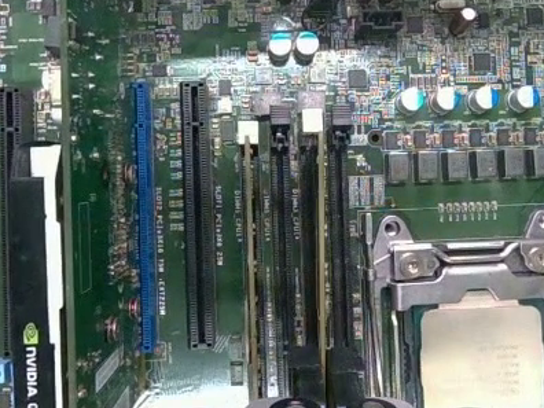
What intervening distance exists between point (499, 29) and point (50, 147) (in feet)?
0.52

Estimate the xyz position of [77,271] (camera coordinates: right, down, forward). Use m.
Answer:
(-0.044, 0.015, 0.126)

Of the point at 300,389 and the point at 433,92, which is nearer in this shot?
the point at 300,389

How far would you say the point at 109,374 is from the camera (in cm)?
14.7

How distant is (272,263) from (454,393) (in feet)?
0.25

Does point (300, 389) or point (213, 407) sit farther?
point (213, 407)

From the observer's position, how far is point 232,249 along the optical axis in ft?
0.63

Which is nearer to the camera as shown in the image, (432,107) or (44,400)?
(44,400)

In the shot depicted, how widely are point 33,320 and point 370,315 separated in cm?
11.2

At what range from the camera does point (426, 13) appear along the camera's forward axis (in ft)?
0.63

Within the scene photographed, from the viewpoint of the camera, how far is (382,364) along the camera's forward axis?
7.60 inches

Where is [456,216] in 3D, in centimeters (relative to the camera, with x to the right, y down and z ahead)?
(6.7, 0.4, 19.4)

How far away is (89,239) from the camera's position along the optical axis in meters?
0.13

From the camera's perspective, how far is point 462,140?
7.58 inches

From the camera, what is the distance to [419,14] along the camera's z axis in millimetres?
192

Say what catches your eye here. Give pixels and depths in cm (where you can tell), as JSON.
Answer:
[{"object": "white clips", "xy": [309, 118], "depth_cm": 17.5}, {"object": "ram", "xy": [327, 279]}, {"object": "CPU", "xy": [485, 356], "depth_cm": 18.9}, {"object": "board", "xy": [98, 236], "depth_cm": 14.1}]

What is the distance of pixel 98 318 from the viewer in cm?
13.9
